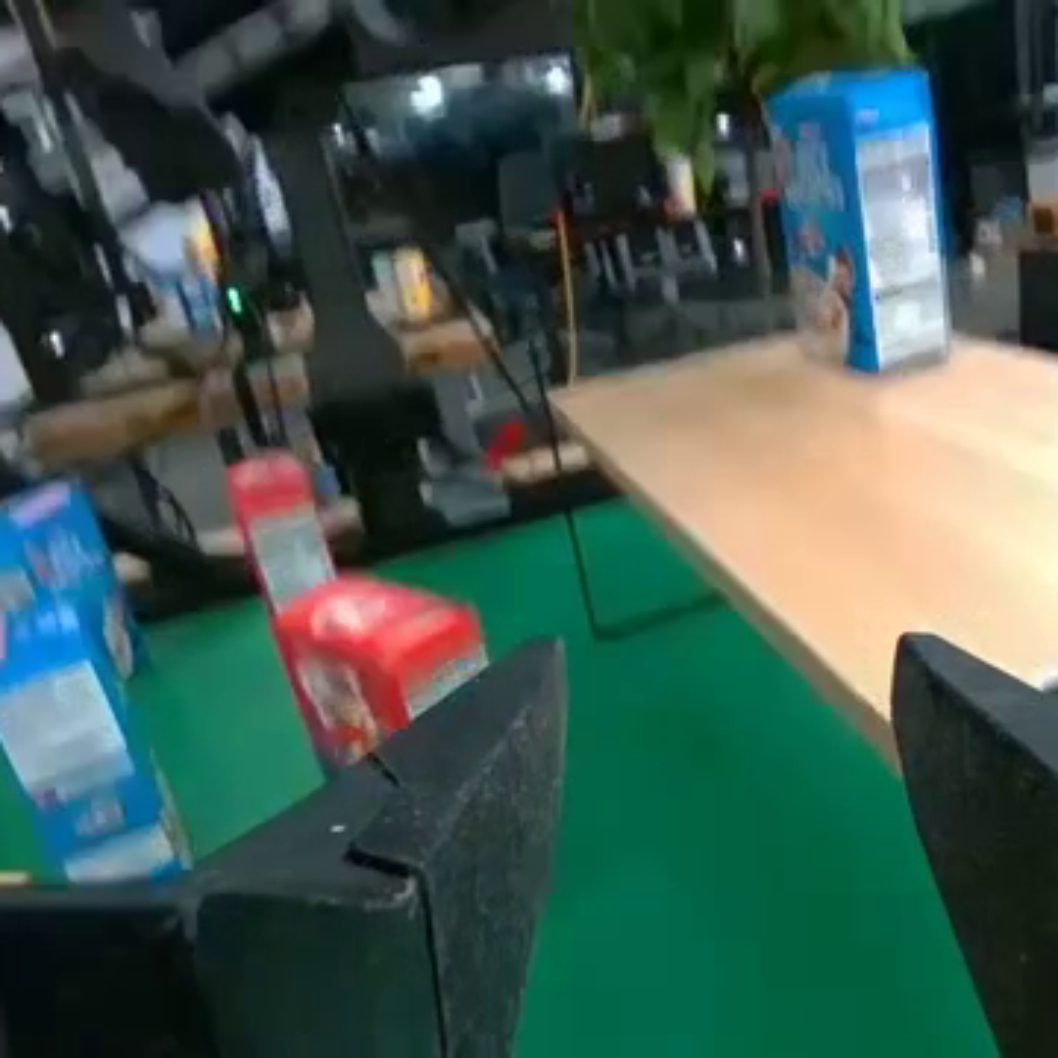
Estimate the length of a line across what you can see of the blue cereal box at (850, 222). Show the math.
Physical size: about 7.0 cm
Edges: (785, 228), (937, 216)
Size in the image = sqrt((937 - 785)^2 + (228 - 216)^2) = 152 px
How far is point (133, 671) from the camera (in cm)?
56.1
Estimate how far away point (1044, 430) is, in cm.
31.6
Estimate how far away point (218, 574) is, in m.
0.635
